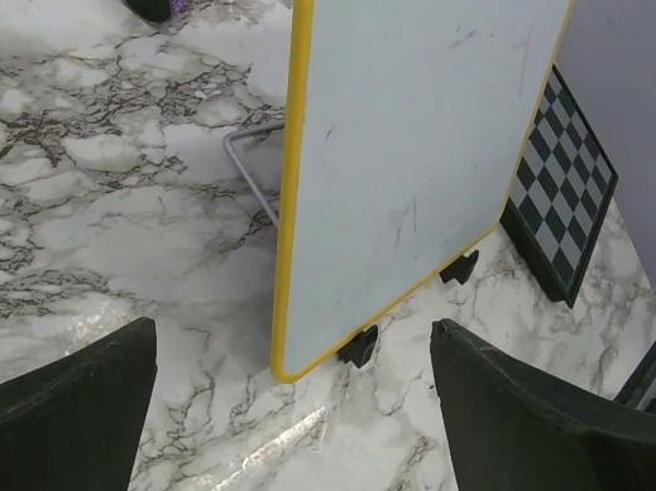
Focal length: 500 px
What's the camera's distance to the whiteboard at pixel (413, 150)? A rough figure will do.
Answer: ~274 mm
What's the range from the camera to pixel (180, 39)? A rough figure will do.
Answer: ~333 mm
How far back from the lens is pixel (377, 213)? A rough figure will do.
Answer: ~271 mm
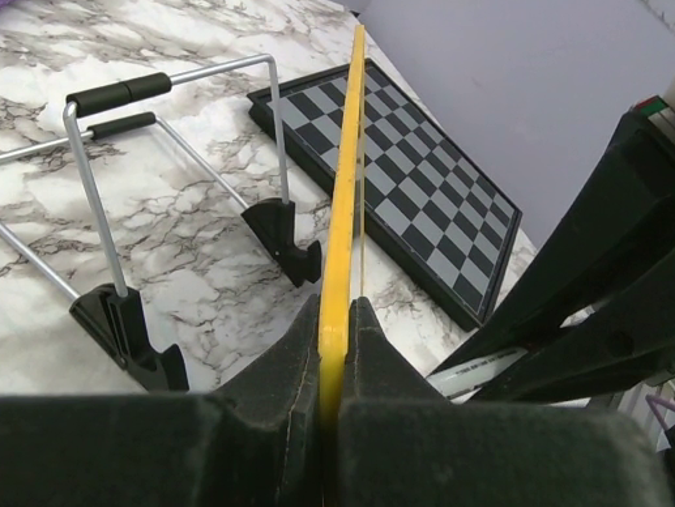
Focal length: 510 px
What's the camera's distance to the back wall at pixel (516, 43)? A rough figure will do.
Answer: ~760 mm
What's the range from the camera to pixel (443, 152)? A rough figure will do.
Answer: ~687 mm
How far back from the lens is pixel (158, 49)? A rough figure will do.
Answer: ~469 mm
